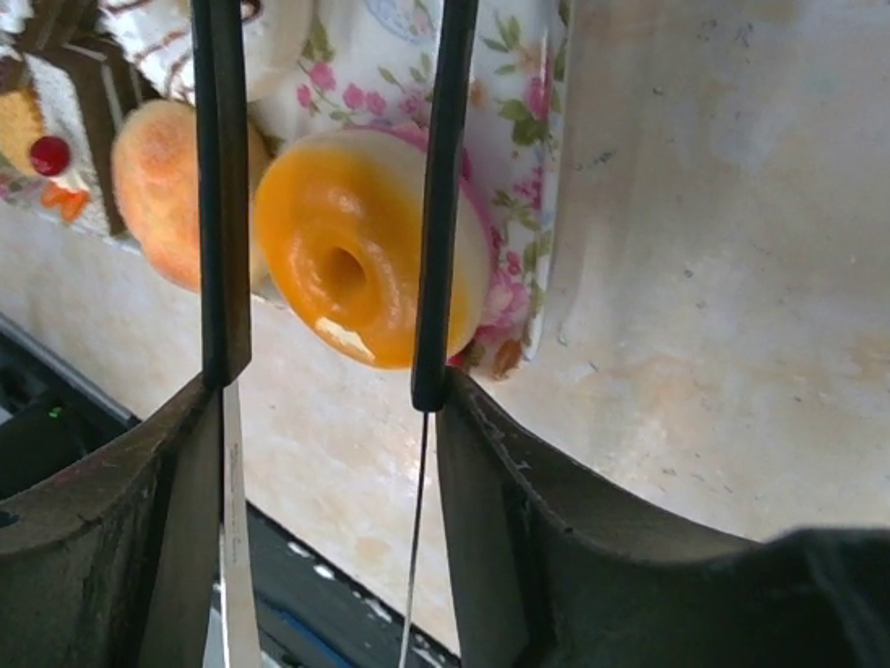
- Suppose the robot spins its wrist half a turn around the camera's viewing axis. Would the orange donut at pixel 336,200 then appear left or right of the brown oval pastry at pixel 155,147?
A. left
B. right
- A.
- Two claims: the orange donut at pixel 336,200 is to the left of the brown oval pastry at pixel 155,147, or the orange donut at pixel 336,200 is to the right of the brown oval pastry at pixel 155,147, from the camera's view. Which direction appears in the true claim: left or right?
A. right
B. left
- A.
